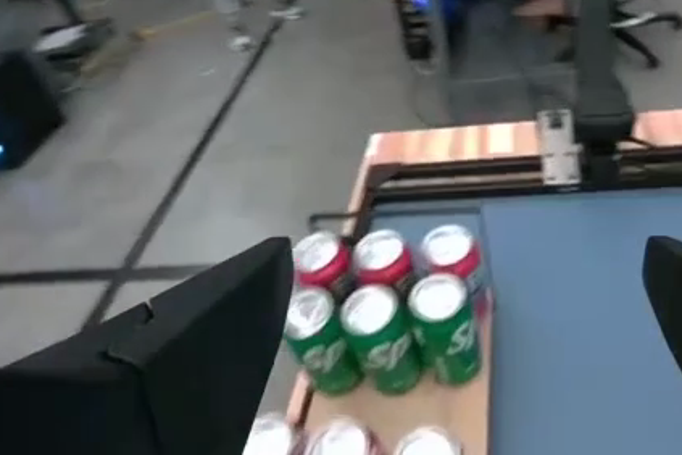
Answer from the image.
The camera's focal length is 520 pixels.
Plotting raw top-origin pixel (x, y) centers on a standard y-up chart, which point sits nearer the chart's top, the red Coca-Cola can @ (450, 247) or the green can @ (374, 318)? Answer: the green can
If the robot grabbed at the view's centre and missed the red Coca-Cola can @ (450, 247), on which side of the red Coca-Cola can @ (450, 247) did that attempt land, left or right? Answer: left
